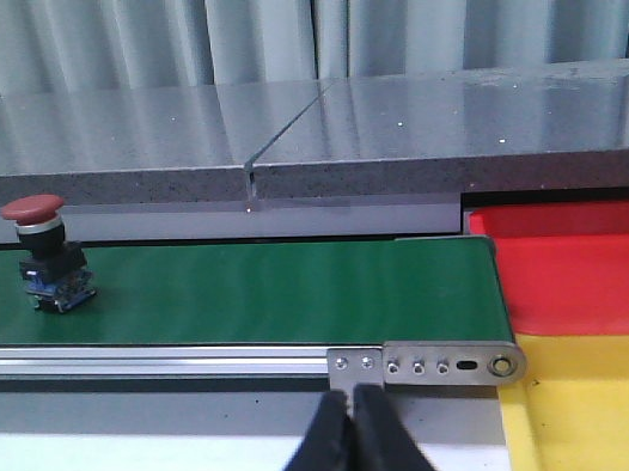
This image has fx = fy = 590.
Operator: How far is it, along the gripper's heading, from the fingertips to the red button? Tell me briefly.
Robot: 279 millimetres forward.
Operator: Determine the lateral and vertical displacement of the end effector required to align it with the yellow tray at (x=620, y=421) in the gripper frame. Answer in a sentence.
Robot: You'd move 163 millimetres right and 142 millimetres down.
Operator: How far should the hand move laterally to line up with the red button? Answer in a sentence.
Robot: It comes to 210 millimetres left.
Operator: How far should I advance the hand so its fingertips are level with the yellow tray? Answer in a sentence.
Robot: That'd be 212 millimetres.
